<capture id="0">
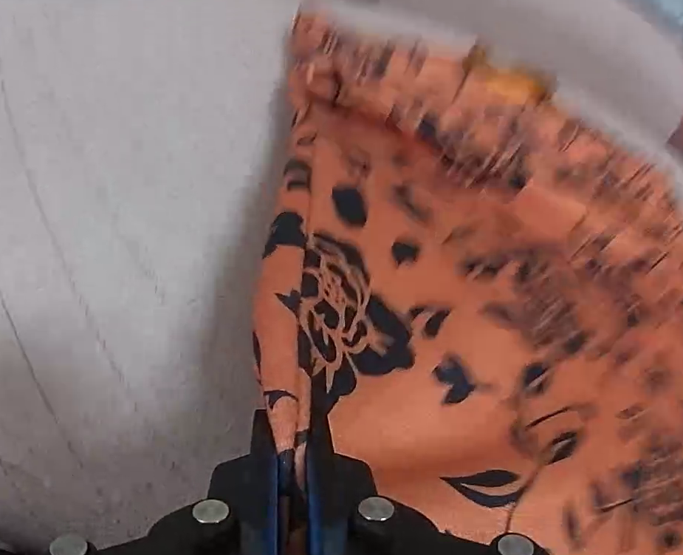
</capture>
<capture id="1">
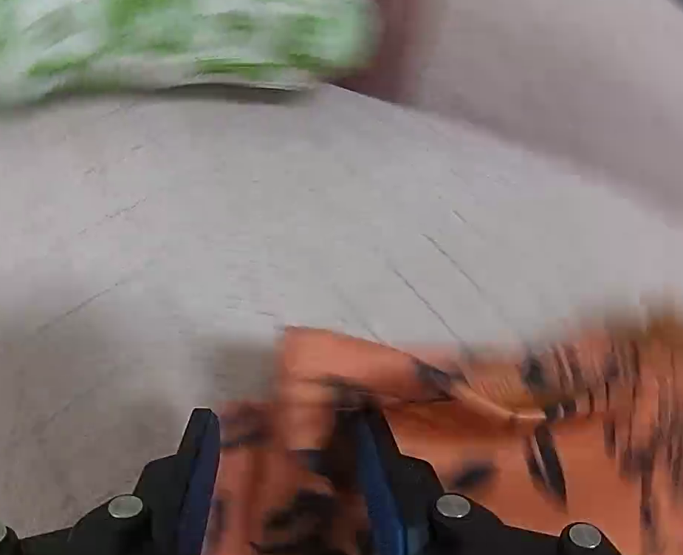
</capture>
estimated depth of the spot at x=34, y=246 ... 17.6 cm
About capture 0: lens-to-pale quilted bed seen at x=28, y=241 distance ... 19.3 cm
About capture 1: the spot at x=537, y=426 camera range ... 15.5 cm
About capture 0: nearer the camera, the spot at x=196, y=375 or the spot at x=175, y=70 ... the spot at x=196, y=375
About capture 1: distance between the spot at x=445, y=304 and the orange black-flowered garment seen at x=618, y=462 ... 11.4 cm
